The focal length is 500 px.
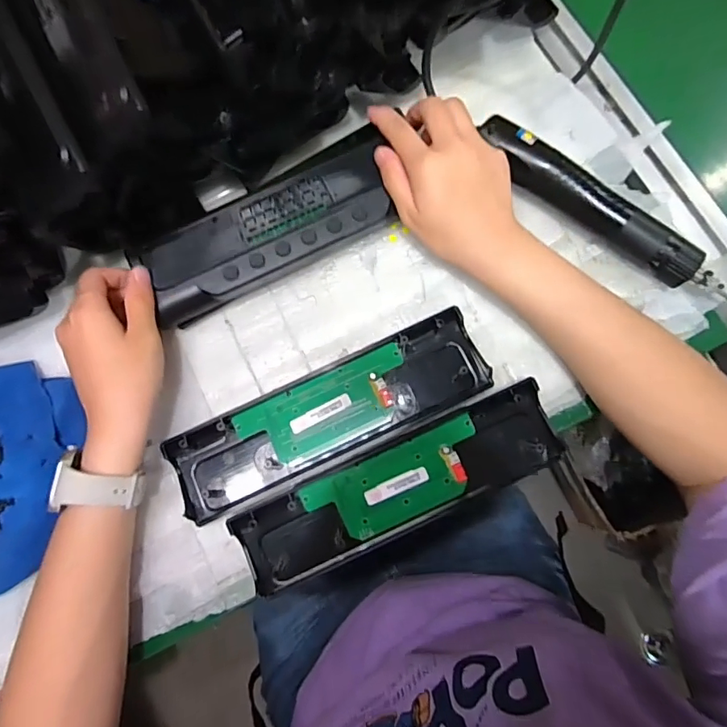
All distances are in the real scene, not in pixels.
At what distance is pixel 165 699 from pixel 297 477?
39.14 inches

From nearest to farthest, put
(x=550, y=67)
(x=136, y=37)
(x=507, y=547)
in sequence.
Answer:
(x=136, y=37)
(x=550, y=67)
(x=507, y=547)

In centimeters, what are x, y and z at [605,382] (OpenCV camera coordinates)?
(17.0, 1.3, 35.1)

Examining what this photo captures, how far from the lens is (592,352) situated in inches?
13.64

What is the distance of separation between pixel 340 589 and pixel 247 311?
0.327 m

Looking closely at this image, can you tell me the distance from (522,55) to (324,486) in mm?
416

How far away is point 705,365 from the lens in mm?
346

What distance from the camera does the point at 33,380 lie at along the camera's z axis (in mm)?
397

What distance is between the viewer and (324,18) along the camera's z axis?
0.345 metres

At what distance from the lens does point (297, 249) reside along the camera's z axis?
38.7 cm

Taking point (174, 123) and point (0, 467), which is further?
point (0, 467)

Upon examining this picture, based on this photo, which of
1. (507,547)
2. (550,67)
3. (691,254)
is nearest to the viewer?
(691,254)

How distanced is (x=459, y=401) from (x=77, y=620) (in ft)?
0.970

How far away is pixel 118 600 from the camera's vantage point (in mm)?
342

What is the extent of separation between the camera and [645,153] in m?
0.425

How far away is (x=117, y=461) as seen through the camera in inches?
13.17

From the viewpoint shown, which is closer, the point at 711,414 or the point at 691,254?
the point at 711,414

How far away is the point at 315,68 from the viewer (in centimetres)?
36.6

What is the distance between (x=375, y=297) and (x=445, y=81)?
206 mm

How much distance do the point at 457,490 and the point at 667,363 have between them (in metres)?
0.168

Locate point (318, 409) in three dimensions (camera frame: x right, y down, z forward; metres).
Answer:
(-0.034, 0.035, 0.381)

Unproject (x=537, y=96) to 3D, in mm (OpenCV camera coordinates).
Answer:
(149, -228, 426)

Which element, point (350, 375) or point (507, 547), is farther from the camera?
point (507, 547)
